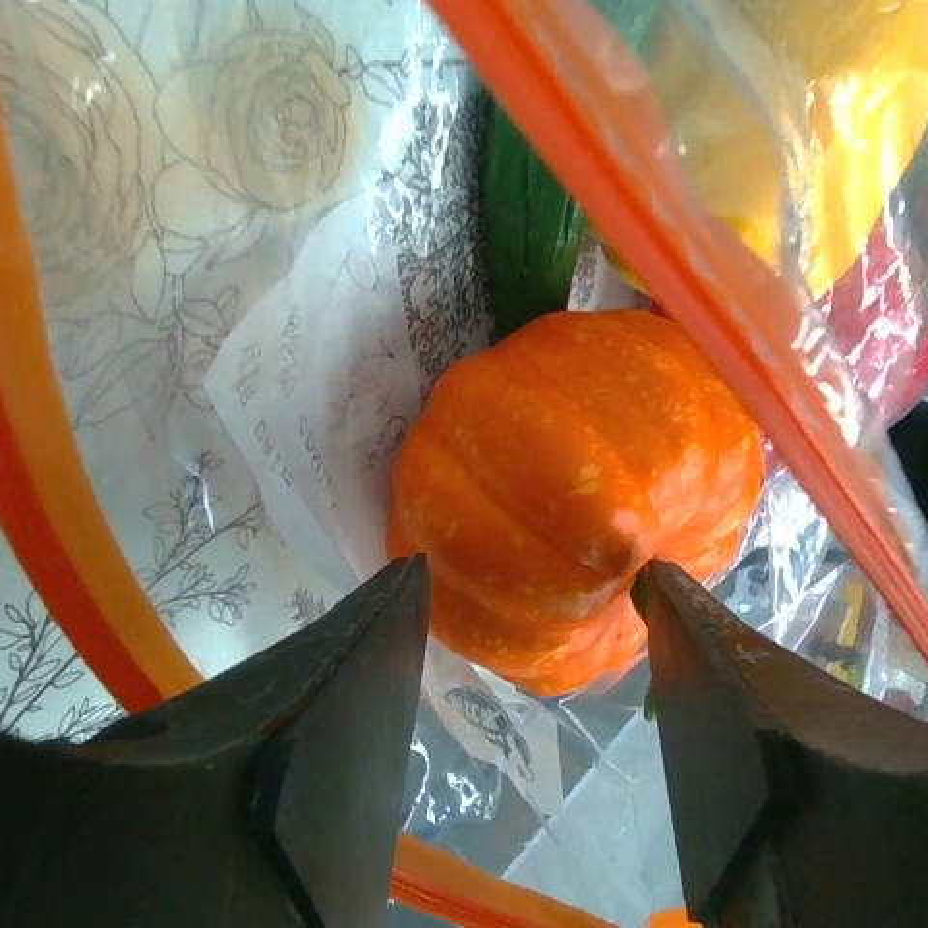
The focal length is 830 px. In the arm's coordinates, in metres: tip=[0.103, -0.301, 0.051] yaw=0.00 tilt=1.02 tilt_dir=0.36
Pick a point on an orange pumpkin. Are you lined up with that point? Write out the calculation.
Orange pumpkin: at (579, 468)
Spot straight below the gripper: (533, 577)
Gap right in the image ≈ 0.009 m
Gap up in the image ≈ 0.020 m
Image right, in the arm's axes = (cos(yaw), sin(yaw)) = (cos(0.00), sin(0.00)) = (1.000, 0.000)
Image up, in the arm's axes = (-sin(yaw), cos(yaw)) = (0.000, 1.000)
Move = gap right * image right + gap up * image up = 0.009 * (1.000, 0.000) + 0.020 * (0.000, 1.000) = (0.009, 0.020) m
Goal = tip + move = (0.103, -0.301) + (0.009, 0.020) = (0.112, -0.281) m
Length of the move = sqrt(0.009^2 + 0.020^2) = 0.022 m
Lined up (within 0.02 m)? 0.022 >= 0.02, so no
